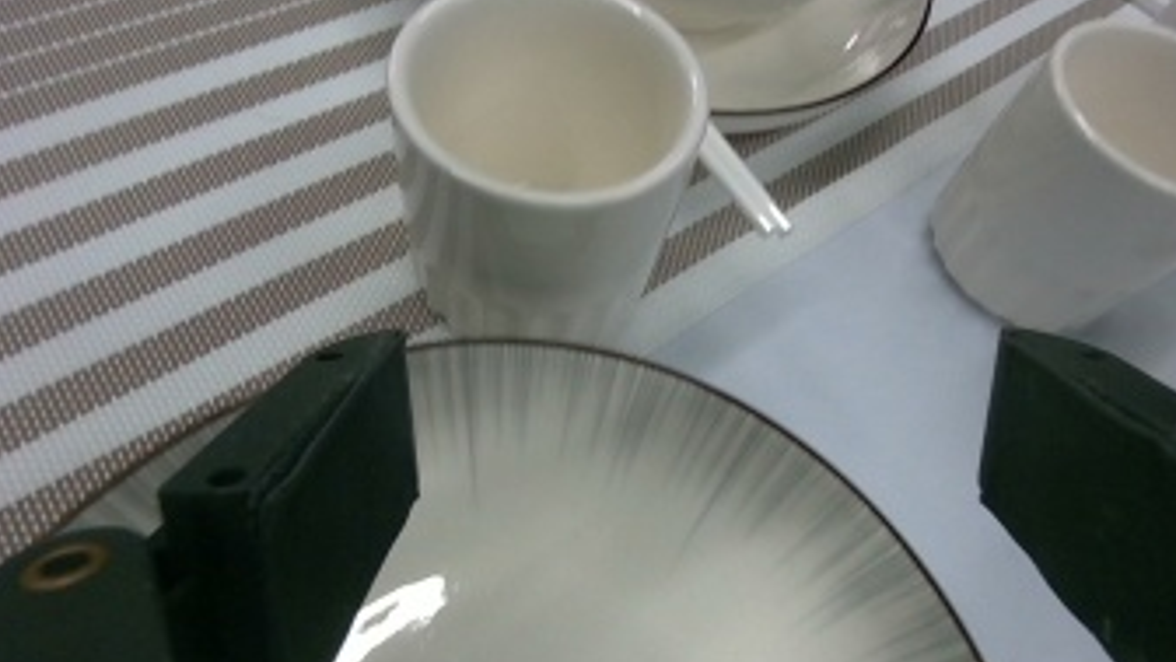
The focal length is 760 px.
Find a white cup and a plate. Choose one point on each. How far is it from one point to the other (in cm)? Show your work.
White cup: at (537, 141), depth ≈ 19.4 cm
Plate: at (635, 593), depth ≈ 16.4 cm
Offset across the image ≈ 10.8 cm
Depth offset = 19.4 - 16.4 = 3.0 cm
Total distance = √(offset across the image² + depth offset²) = √(10.8² + 3.0²) = 11.2 cm
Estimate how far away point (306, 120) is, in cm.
22.1
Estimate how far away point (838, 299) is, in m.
0.224
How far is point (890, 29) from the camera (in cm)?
25.3
